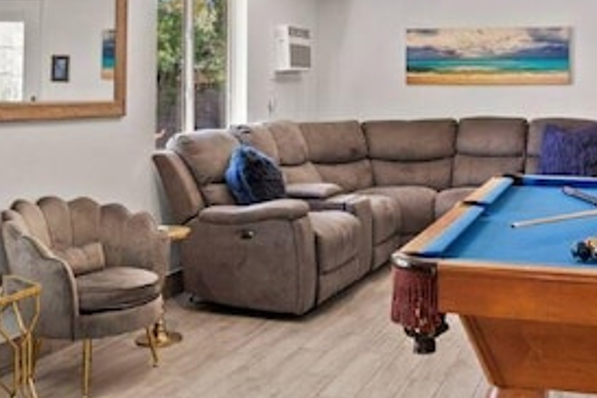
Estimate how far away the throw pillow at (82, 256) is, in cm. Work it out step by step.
Edge pixels: (59, 254), (101, 244)
Physical size ≈ 21.0 cm
Size in the image = √((101 - 59)² + (254 - 244)²) = 43 px
Focal length ≈ 810 px
Distance from the camera = focal length × physical size / size in the image = 810 × 21.0 / 43 = 395.6 cm
